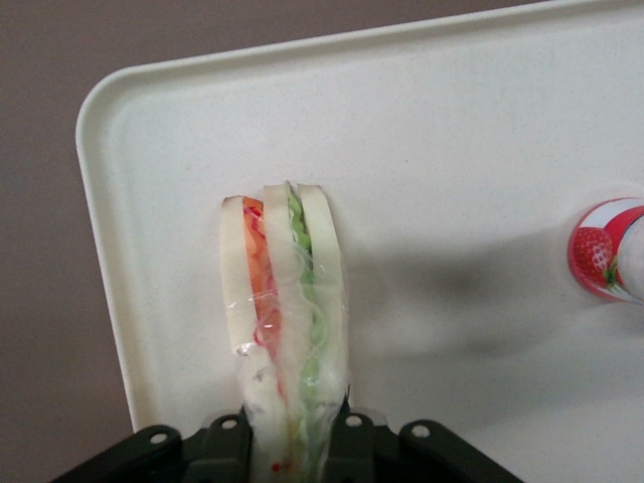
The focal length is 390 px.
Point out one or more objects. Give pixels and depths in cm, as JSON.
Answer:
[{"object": "tray", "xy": [454, 121], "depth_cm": 18.9}, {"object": "sandwich", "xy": [285, 292], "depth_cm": 14.0}]

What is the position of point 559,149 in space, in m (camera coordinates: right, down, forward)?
(0.114, -0.048, 0.188)

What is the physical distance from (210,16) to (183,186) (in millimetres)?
84

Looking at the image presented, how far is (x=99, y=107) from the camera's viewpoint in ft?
0.611

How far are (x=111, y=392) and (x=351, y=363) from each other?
0.133 metres

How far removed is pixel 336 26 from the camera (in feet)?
0.619

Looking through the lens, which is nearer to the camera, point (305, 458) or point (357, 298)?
point (305, 458)

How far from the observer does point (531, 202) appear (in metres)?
0.191

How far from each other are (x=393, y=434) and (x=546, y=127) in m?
0.160

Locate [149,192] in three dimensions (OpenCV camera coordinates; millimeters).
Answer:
(-89, -28, 198)

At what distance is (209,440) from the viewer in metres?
0.107

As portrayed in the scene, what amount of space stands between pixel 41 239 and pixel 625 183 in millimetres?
298

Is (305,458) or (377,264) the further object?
(377,264)

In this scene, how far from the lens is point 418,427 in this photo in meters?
0.110

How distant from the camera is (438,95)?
18.8 centimetres

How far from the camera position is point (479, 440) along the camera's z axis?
0.204m

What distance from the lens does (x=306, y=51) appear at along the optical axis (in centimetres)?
18.6

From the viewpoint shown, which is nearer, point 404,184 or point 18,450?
point 404,184
